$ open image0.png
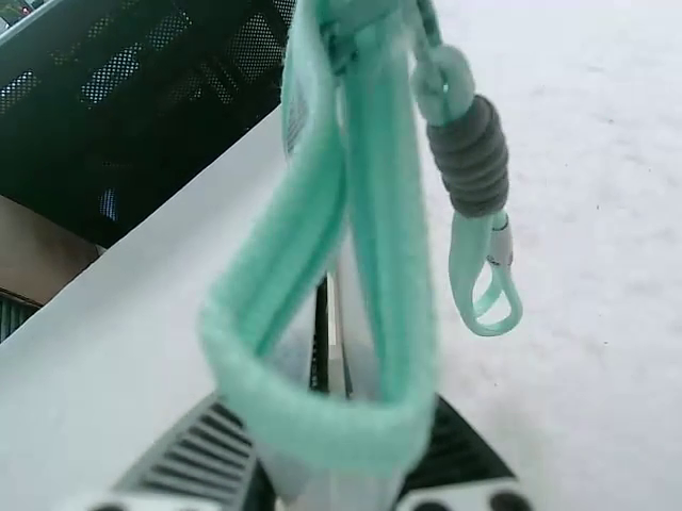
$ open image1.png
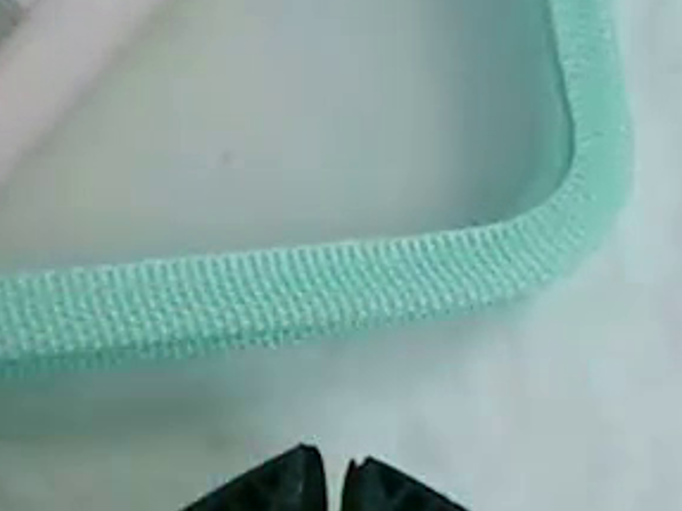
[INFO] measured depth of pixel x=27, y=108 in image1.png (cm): 15.2
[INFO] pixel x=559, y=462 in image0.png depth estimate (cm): 19.0
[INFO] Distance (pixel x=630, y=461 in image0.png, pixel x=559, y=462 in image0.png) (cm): 2.5
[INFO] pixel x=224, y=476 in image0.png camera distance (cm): 8.1
